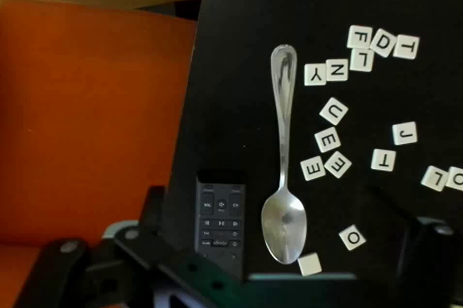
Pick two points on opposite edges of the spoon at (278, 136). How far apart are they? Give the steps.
Physical size ≈ 19.1 cm
Endpoints: (273, 50), (286, 264)
Size in pixels = sqrt((286 - 273)^2 + (264 - 50)^2) = 214 px
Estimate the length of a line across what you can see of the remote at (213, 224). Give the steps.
Physical size ≈ 4.2 cm
Endpoints: (196, 224), (244, 225)
Size in pixels = sqrt((244 - 196)^2 + (225 - 224)^2) = 48 px
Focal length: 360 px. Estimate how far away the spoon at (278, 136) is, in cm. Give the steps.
Depth = focal length * physical size / size in pixels = 360 * 19.1 / 214 = 32.1 cm
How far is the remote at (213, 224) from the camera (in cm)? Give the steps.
Depth = focal length * physical size / size in pixels = 360 * 4.2 / 48 = 31.5 cm
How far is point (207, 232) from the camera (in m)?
0.313
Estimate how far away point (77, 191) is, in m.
0.787
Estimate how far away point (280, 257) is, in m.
0.315
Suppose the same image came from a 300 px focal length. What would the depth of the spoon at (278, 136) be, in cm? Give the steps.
Depth = focal length * physical size / size in pixels = 300 * 19.1 / 214 = 26.8 cm
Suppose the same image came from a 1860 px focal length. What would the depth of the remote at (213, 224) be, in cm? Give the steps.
Depth = focal length * physical size / size in pixels = 1860 * 4.2 / 48 = 162.8 cm
